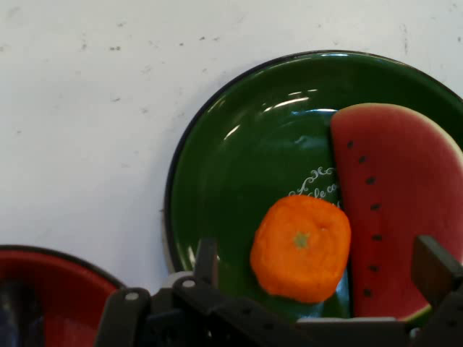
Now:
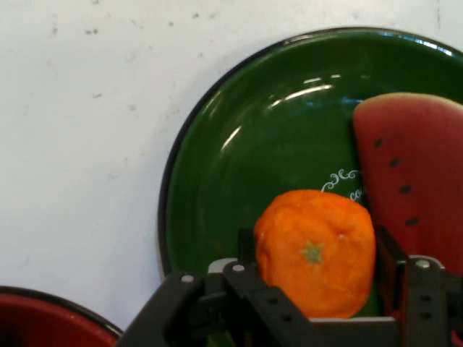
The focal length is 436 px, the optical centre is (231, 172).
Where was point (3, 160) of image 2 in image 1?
[34, 151]
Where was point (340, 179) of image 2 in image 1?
[319, 175]
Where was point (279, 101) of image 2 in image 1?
[269, 109]
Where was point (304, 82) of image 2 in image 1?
[289, 94]
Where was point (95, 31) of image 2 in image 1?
[118, 48]
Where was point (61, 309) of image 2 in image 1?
[79, 266]
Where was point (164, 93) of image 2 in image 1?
[172, 100]
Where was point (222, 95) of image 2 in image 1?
[220, 100]
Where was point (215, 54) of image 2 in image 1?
[216, 70]
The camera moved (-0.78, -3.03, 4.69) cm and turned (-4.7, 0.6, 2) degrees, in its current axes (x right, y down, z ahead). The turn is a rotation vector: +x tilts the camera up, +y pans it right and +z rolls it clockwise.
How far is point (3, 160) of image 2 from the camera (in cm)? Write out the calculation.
In image 1: (34, 151)
Lens distortion: small
Corrected for the turn = (34, 151) rotated by (4.7, -0.6, -2) degrees = (26, 122)
Shift in y = 122 - 160 = -38 px
Pixels from centre = 122 - 172 = -50 px
Depth = (focal length * move down - pixels from centre * move ahead) / shift = (436 * (-3.03) - (-50) * 4.69) / (-38) = (-1321.08 - (-234.5)) / (-38) = -1086.58 / (-38) = 28.6 cm
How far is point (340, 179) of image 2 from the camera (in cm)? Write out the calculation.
In image 1: (319, 175)
Lens distortion: small
Corrected for the turn = (319, 175) rotated by (4.7, -0.6, -2) degrees = (314, 136)
Shift in y = 136 - 179 = -43 px
Pixels from centre = 136 - 172 = -36 px
Depth = (focal length * move down - pixels from centre * move ahead) / shift = (436 * (-3.03) - (-36) * 4.69) / (-43) = (-1321.08 - (-168.84)) / (-43) = -1152.24 / (-43) = 26.8 cm
